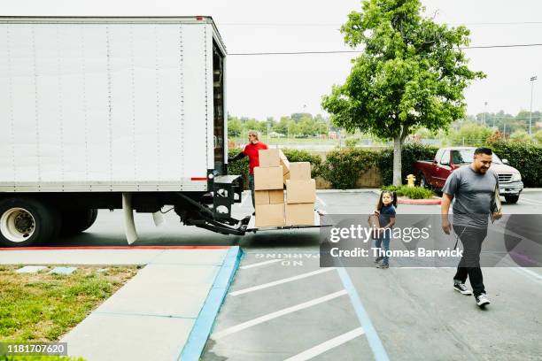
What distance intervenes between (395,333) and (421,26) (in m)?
17.2

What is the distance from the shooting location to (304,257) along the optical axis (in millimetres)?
8438

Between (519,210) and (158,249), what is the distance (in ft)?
38.5

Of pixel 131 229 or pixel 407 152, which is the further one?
pixel 407 152

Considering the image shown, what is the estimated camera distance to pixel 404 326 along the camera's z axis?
202 inches

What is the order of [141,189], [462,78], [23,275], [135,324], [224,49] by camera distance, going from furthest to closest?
[462,78] → [224,49] → [141,189] → [23,275] → [135,324]

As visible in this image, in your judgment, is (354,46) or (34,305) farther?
(354,46)

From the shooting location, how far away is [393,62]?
1811cm

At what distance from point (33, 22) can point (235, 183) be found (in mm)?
4710

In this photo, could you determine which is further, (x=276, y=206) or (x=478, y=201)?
(x=276, y=206)

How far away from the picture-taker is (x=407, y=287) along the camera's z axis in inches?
260

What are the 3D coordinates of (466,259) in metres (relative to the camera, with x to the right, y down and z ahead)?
(2.47, 1.00, 5.88)

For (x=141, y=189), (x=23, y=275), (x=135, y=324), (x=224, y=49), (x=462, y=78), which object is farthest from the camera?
(x=462, y=78)

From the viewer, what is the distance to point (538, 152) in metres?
22.3

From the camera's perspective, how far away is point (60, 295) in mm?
5934

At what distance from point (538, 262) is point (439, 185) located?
10573 mm

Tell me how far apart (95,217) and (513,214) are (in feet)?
38.3

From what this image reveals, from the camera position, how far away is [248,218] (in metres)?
10.2

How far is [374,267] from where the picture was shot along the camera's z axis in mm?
7664

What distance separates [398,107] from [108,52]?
12.5 meters

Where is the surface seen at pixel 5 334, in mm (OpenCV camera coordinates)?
(-2661, 1551, 4668)

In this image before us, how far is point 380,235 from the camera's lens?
744 cm

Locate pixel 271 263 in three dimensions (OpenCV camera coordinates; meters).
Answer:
(0.01, 1.42, 8.00)
